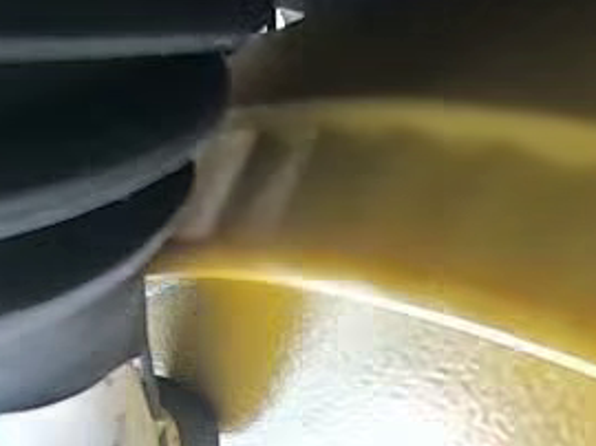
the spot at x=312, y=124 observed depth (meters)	0.07
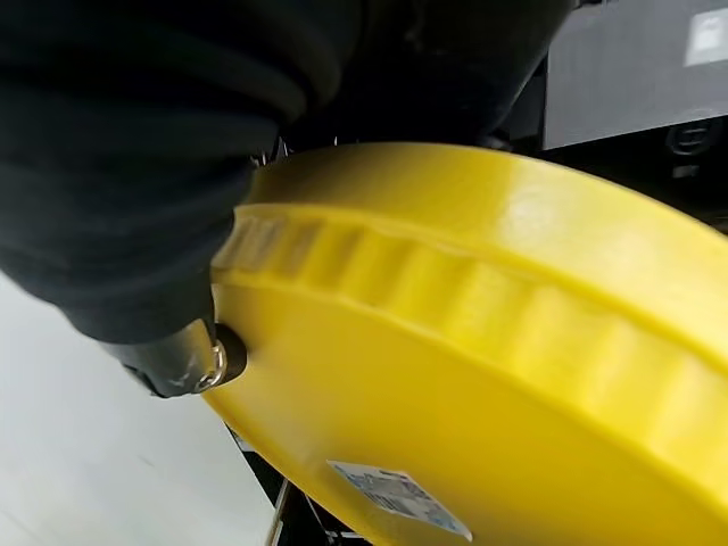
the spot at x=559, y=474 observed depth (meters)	0.13
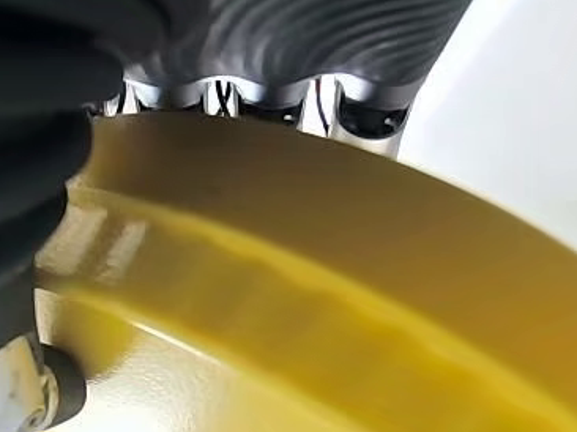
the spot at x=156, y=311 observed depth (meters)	0.07
